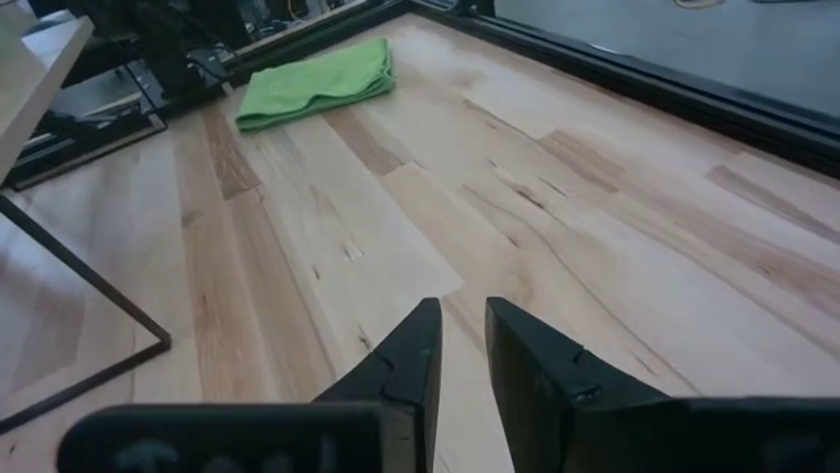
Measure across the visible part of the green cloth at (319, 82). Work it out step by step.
True size ≈ 19.2 cm
Endpoints: (240, 105), (391, 63)
Apparent size = sqrt((391 - 240)^2 + (105 - 63)^2) = 157 px
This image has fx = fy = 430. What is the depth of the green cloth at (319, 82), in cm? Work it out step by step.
Distance = focal length * true size / apparent size = 430 * 19.2 / 157 = 52.6 cm
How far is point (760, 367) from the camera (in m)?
0.199
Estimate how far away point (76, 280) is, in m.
0.381
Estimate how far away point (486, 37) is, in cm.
53.1
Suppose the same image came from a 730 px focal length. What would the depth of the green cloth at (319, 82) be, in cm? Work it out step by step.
Distance = focal length * true size / apparent size = 730 * 19.2 / 157 = 89.3 cm
